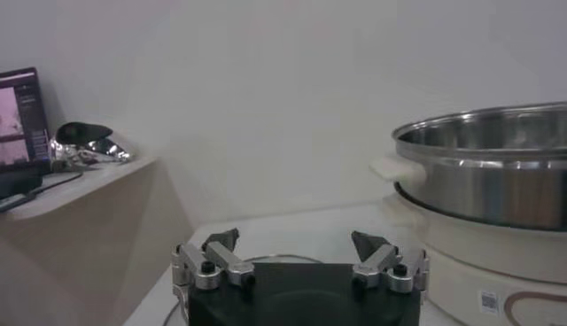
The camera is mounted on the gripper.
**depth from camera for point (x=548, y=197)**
It's 25 cm away.

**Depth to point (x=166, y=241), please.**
I'd estimate 81 cm.

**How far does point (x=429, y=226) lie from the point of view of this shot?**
35 cm.

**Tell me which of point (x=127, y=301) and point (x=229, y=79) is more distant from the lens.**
Looks like point (x=127, y=301).

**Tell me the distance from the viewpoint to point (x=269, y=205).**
Roughly 77 cm.

